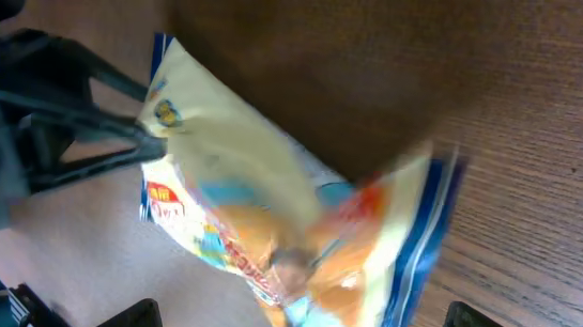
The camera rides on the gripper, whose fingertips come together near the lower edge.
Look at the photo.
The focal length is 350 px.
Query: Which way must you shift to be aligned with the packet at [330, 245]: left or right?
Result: right
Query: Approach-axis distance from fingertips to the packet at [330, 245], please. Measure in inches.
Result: 2.8 in
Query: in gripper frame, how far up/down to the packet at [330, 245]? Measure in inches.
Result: 0.9 in down
